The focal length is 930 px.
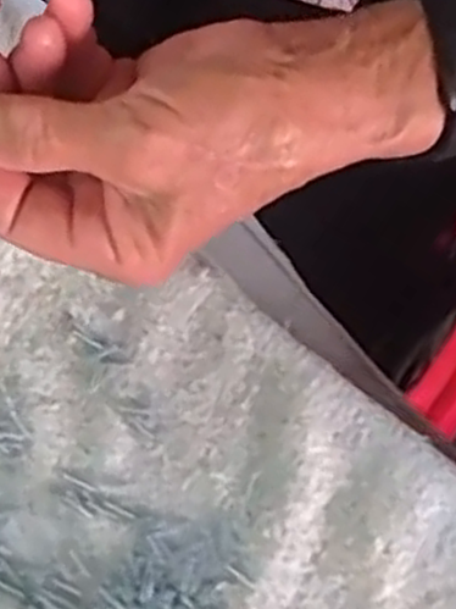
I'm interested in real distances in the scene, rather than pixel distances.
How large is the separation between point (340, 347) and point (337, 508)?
0.107m

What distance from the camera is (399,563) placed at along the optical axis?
0.344 metres

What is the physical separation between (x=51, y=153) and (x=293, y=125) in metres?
0.071

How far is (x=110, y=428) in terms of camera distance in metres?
0.340

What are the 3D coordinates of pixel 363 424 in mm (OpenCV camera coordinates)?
(47, 41, 348)

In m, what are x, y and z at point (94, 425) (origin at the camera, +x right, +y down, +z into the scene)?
(-0.049, 0.043, 0.339)

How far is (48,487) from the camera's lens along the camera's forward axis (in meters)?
0.335

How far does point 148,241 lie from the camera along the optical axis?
287mm

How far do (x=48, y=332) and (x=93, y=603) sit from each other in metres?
0.094

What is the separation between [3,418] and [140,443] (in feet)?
0.165

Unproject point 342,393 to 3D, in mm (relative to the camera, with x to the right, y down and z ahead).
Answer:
(40, 31, 349)

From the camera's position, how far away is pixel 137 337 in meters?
0.343

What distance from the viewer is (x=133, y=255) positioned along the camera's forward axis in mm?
290

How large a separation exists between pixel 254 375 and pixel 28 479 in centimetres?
8.9

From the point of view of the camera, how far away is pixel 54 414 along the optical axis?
0.337 m

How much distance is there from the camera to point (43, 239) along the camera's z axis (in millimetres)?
292

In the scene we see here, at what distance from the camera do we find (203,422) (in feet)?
1.128
